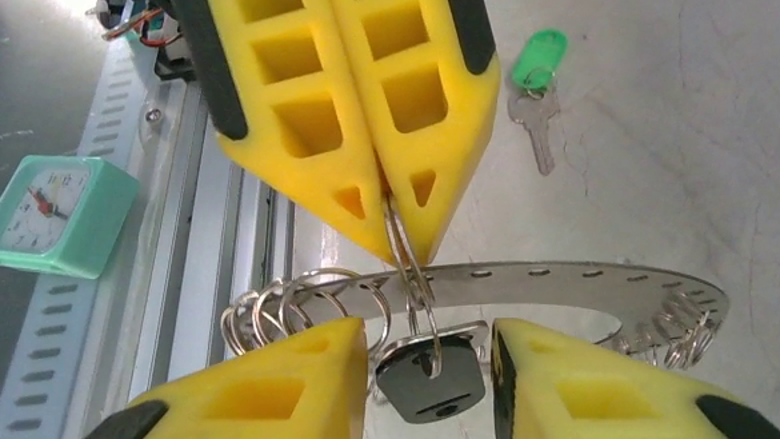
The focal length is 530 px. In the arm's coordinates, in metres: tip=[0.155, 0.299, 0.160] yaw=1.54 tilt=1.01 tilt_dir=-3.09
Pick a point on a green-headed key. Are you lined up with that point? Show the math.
Green-headed key: at (536, 67)
Spot straight below the gripper: (476, 414)
Error right in the image ≈ 0.045 m
Error up in the image ≈ 0.175 m
Image right, in the arm's axes = (cos(yaw), sin(yaw)) = (cos(1.54), sin(1.54)) = (0.031, 1.000)
Image up, in the arm's axes = (-sin(yaw), cos(yaw)) = (-1.000, 0.031)
Move = error right × image right + error up × image up = 0.045 × (0.031, 1.000) + 0.175 × (-1.000, 0.031) = (-0.174, 0.050) m
Goal = tip + move = (0.155, 0.299) + (-0.174, 0.050) = (-0.019, 0.349) m
Distance to move = √((-0.174)² + 0.050²) = 0.181 m
Lined up (within 0.02 m)? 0.181 ≥ 0.02, so no
